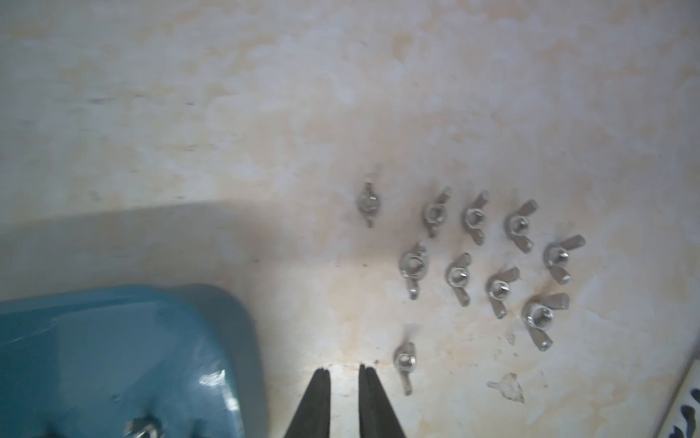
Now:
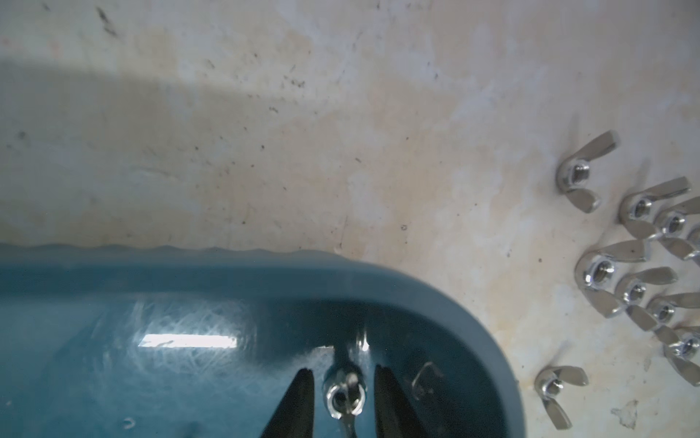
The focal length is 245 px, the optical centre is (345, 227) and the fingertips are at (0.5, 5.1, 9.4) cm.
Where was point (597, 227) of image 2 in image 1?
[407, 233]
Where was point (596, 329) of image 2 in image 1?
[439, 311]
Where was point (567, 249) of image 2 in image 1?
[386, 254]
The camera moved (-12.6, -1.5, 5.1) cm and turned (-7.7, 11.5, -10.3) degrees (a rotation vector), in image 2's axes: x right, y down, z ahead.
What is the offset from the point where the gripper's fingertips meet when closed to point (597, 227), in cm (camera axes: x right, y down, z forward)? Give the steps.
Match in image 1: (407, 233)
Lens distortion: small
With the camera's turn undone = (407, 233) rotated by (7.7, -11.5, 10.3) degrees = (358, 207)
Disparity in x = 358 − 597 = -239 px
Pixels from centre = 358 − 345 = 13 px
Depth = (focal length × move right − pixels from centre × move ahead) ÷ disparity = (245 × (-12.6) − 13 × 5.1) ÷ (-239) = (-3087 − 66.3) ÷ (-239) = -3153.3 ÷ (-239) = 13.2 cm
Right of the camera = (x − centre x) × depth ÷ focal length = (597 − 345) × 13.2 ÷ 245 = 13.6 cm
Down from the camera = (y − centre y) × depth ÷ focal length = (227 − 227) × 13.2 ÷ 245 = 0.0 cm
Offset = (right, down, depth) − fingertips = (13.6, 0.0, 13.2) − (0.5, 5.1, 9.4) = (13.1, -5.1, 3.8) cm
Between the fingers? no
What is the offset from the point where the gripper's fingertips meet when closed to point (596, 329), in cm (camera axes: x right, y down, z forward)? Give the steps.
Match in image 1: (439, 311)
Lens distortion: small
With the camera's turn undone = (439, 311) rotated by (7.7, -11.5, 10.3) degrees = (372, 282)
Disparity in x = 372 − 596 = -224 px
Pixels from centre = 372 − 345 = 27 px
Depth = (focal length × move right − pixels from centre × move ahead) ÷ disparity = (245 × (-12.6) − 27 × 5.1) ÷ (-224) = (-3087 − 137.7) ÷ (-224) = -3224.7 ÷ (-224) = 14.4 cm
Right of the camera ≈ 14.8 cm
Down from the camera ≈ 5.6 cm
Offset = (right, down, depth) − fingertips = (14.8, 5.6, 14.4) − (0.5, 5.1, 9.4) = (14.3, 0.5, 5.0) cm
Between the fingers? no
